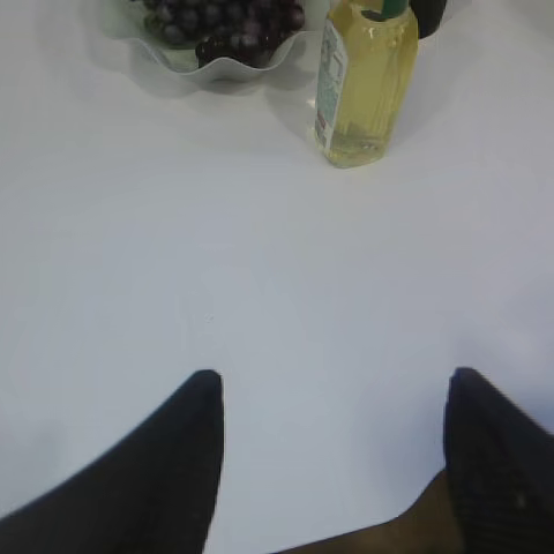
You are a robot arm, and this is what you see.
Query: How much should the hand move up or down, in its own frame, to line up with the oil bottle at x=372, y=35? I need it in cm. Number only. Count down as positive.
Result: -7.5
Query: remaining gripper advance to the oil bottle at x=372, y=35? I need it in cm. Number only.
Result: 31.9
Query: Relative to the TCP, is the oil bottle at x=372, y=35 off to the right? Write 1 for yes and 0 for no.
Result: 1
